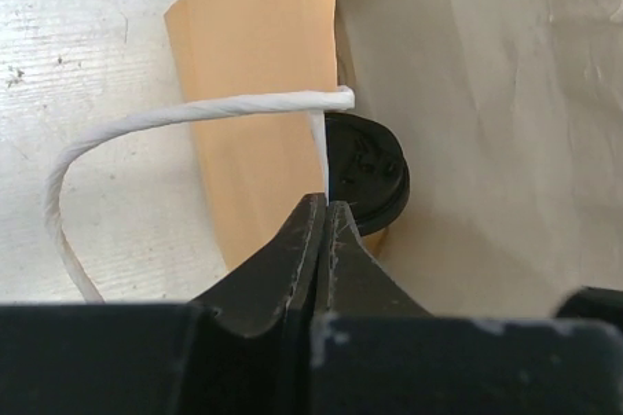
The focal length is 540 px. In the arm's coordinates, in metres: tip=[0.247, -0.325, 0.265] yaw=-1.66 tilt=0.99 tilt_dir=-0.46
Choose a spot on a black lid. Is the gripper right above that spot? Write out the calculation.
Black lid: at (369, 176)
Where the gripper would land: (166, 175)
Error right in the picture ≈ 0.092 m
Error up in the picture ≈ 0.002 m
Picture right, in the arm's axes = (cos(yaw), sin(yaw)) = (cos(-1.66), sin(-1.66)) = (-0.089, -0.996)
Picture up, in the arm's axes = (-sin(yaw), cos(yaw)) = (0.996, -0.089)
Move = error right · picture right + error up · picture up = 0.092 · (-0.089, -0.996) + 0.002 · (0.996, -0.089) = (-0.006, -0.092) m
Goal = tip + move = (0.247, -0.325) + (-0.006, -0.092) = (0.241, -0.417) m
Length of the move = √((-0.006)² + (-0.092)²) = 0.092 m
Lined up (within 0.02 m)? 0.092 ≥ 0.02, so no
